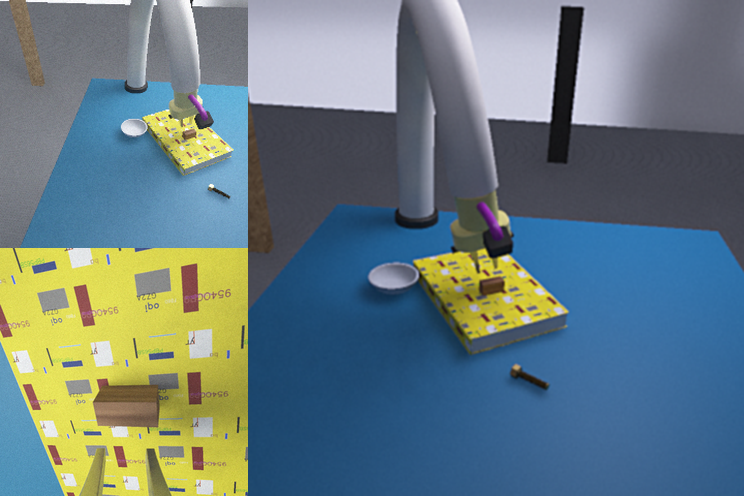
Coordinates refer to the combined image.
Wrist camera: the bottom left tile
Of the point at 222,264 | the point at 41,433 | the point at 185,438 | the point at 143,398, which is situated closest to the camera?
the point at 222,264

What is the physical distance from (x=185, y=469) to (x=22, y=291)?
16.1cm

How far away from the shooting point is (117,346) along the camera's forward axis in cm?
12.6

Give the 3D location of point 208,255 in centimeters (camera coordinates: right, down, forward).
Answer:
(3.9, -5.4, 9.9)

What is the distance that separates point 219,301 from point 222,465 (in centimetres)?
11.1

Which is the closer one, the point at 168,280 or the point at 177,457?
the point at 168,280

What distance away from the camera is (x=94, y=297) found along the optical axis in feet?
0.383

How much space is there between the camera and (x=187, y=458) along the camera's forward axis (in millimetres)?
153

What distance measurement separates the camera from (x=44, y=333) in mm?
132

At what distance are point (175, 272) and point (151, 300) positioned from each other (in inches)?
0.66

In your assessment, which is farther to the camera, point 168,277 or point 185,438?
point 185,438

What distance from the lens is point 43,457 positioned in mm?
226

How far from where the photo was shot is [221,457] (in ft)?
0.482

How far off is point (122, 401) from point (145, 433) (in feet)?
0.143

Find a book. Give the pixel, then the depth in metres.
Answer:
(133, 340), 0.123 metres

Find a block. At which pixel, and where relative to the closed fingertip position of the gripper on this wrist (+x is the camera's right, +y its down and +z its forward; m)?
[127,406], offset (0.001, -0.030, -0.009)

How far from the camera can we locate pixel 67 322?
12.6 centimetres

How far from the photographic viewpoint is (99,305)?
0.388 feet

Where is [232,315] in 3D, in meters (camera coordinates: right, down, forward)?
(0.054, -0.028, 0.108)
